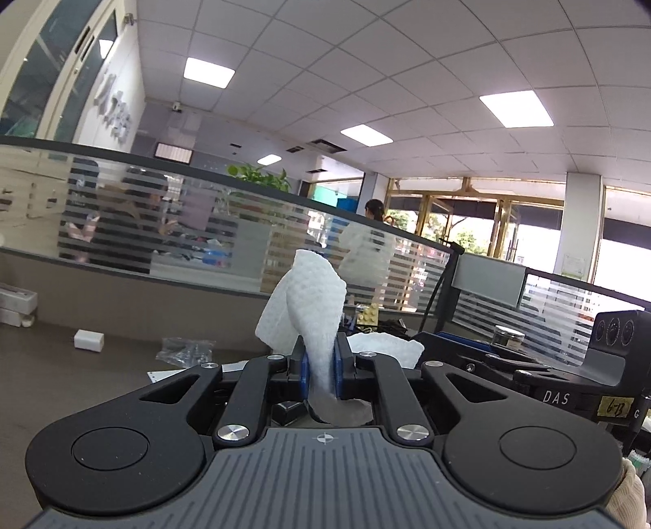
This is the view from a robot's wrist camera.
The real-world distance between the point at (206, 64) and the white paper towel located at (311, 309) is approximately 3.524 m.
As far as I can tell, the white paper towel located at (311, 309) is 0.127 m from the camera.
From the lens, the point at (327, 289) is about 0.133 m away.
The z-distance from the camera to the point at (206, 64) is 2.527 m.
The point at (406, 55) is at a depth of 1.835 m.
Of the point at (361, 482) and the point at (423, 123), the camera is farther from the point at (423, 123).
